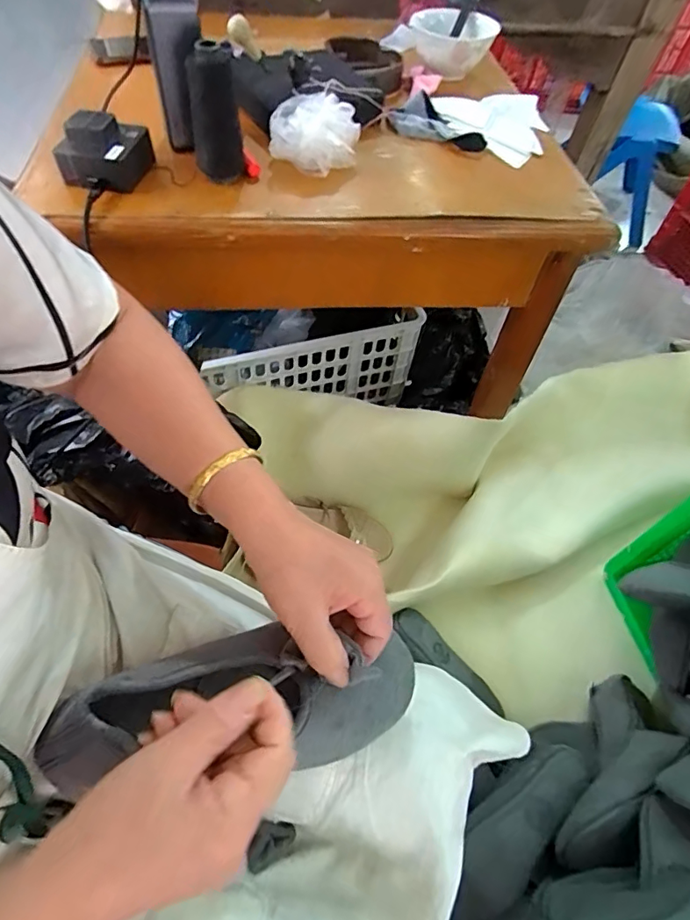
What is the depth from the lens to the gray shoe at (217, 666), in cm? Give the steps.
Edges: (37, 738), (413, 682)
Real size across the line of sight ~ 24.9 cm
Apparent size = sqrt((413 - 37)**2 + (738 - 682)**2) = 380 px
Focal length ~ 500 px
Depth = focal length * real size / apparent size = 500 * 24.9 / 380 = 32.8 cm
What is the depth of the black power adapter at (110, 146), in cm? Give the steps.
Edges: (52, 152), (154, 152)
Real size across the line of sight ~ 10.1 cm
Apparent size = 154 - 52 = 102 px
Depth = focal length * real size / apparent size = 500 * 10.1 / 102 = 49.5 cm
